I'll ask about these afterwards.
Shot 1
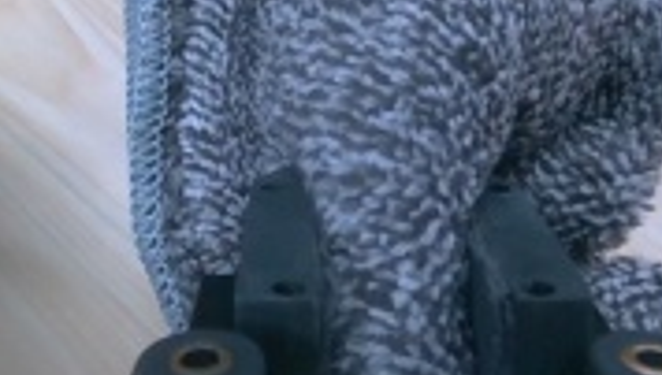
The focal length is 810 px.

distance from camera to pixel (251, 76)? about 10.6 centimetres
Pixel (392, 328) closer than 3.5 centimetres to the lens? no
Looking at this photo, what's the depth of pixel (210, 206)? about 9.7 centimetres
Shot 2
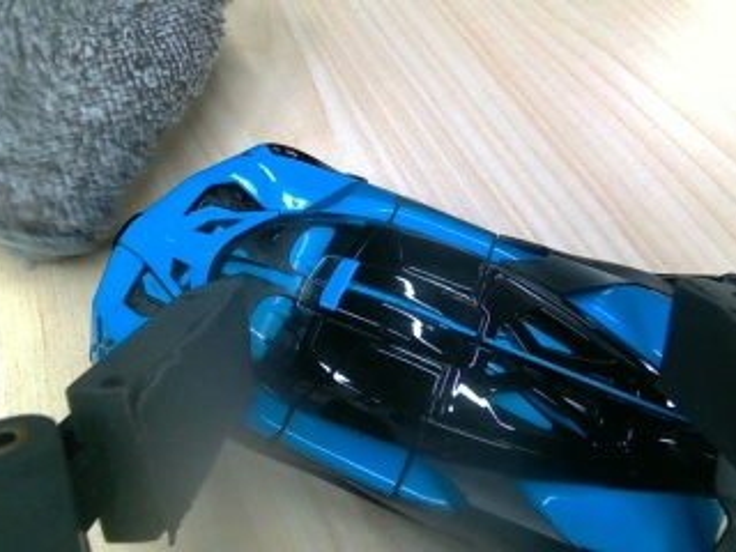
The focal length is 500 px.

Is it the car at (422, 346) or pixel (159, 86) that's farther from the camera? pixel (159, 86)
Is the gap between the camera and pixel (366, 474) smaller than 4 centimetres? no
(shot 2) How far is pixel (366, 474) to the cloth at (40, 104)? about 11.8 centimetres
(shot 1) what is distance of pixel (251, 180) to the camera about 9.7 centimetres
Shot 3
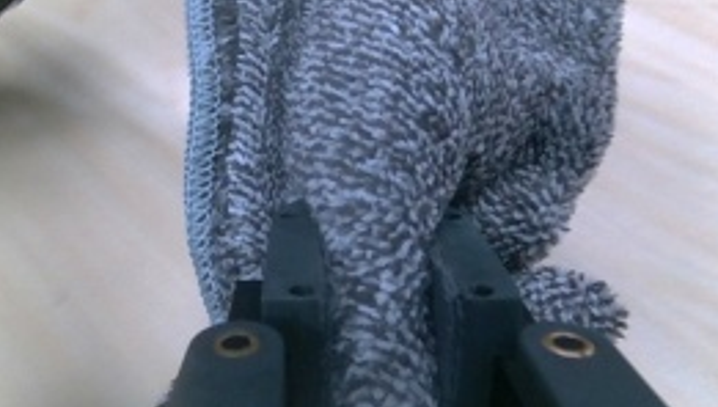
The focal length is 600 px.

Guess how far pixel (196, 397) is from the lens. about 5.8 centimetres
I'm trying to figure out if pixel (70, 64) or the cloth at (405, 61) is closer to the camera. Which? the cloth at (405, 61)
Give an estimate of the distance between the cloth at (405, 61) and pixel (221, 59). about 4.0 centimetres
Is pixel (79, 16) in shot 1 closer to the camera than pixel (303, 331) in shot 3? no
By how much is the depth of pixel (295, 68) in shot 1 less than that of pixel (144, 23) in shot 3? 18.4 centimetres
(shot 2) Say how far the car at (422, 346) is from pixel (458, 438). about 1.9 centimetres
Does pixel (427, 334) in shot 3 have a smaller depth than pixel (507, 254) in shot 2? yes
